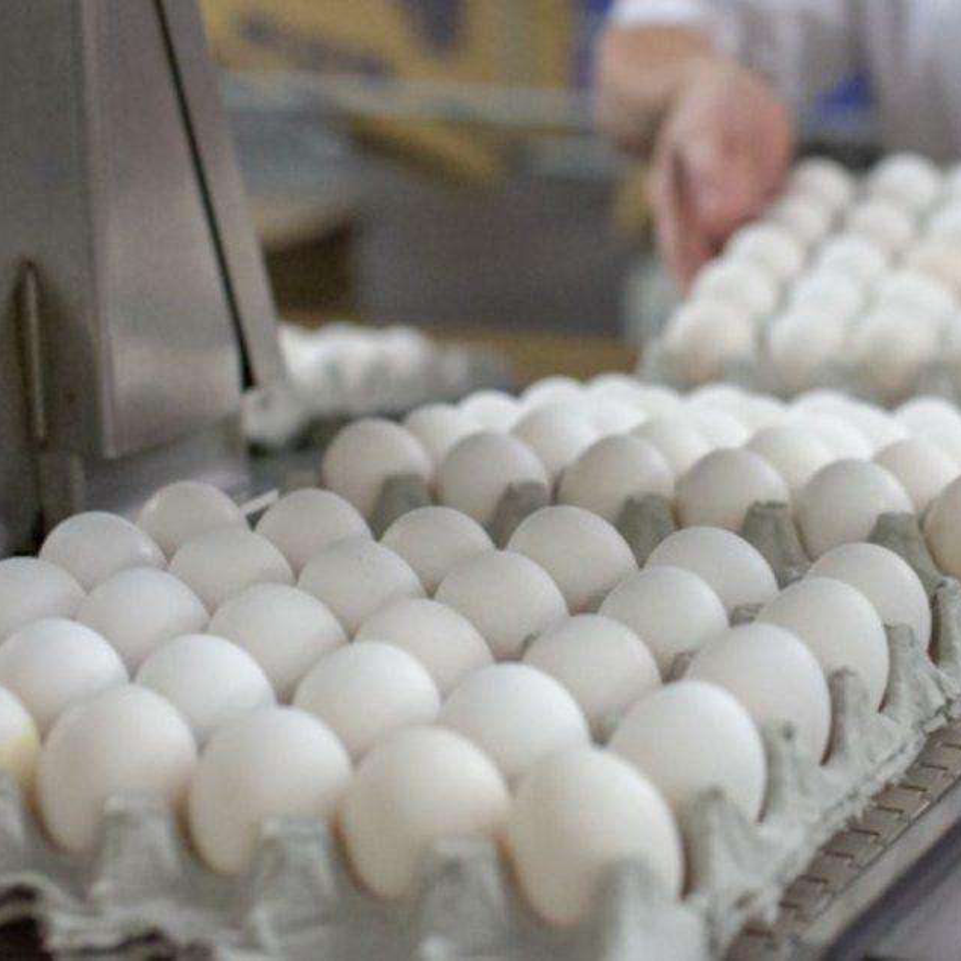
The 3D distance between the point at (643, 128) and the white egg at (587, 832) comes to 792 mm.
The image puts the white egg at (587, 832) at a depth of 827 mm.
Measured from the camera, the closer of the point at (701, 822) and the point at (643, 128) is the point at (701, 822).
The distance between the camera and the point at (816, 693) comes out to 899 mm.
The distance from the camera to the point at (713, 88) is 1481 mm.
